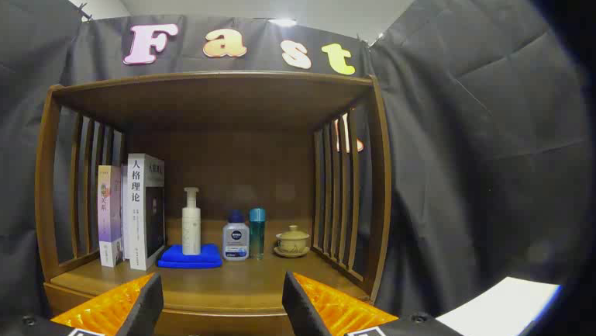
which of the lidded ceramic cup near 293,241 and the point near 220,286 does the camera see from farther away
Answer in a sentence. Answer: Of the lidded ceramic cup near 293,241 and the point near 220,286, the camera is farther from the lidded ceramic cup.
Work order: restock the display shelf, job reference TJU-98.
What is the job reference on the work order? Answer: The job reference is TJU-98.
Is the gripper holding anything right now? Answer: No, its fingers are open with nothing between them.
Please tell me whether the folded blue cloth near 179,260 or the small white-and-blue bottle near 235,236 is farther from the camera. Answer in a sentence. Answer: Out of the folded blue cloth near 179,260 and the small white-and-blue bottle near 235,236, the one further from the camera is the small white-and-blue bottle.
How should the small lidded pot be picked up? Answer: Grip it gently around the body and keep it level, so the lid doesn't slide off.
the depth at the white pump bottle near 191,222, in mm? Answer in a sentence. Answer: The white pump bottle near 191,222 is at a depth of 505 millimetres.
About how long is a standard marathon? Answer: A marathon is about 42.2 kilometres long.
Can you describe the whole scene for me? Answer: A wooden shelf unit with slatted sides stands in front of black cloth, with colourful letters spelling "Fast" above it. On the shelf are some books, a few bottles, a blue cloth and a small lidded pot. Two gripper fingers with orange pads show at the bottom of the view.
